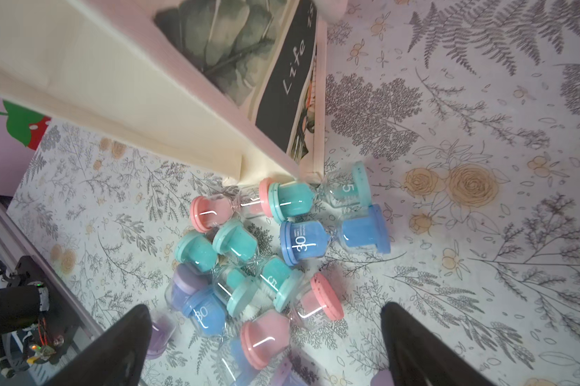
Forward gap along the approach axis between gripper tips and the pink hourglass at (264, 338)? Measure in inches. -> About 3.2 in.
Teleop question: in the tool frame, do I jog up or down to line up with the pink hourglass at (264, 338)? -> Down.
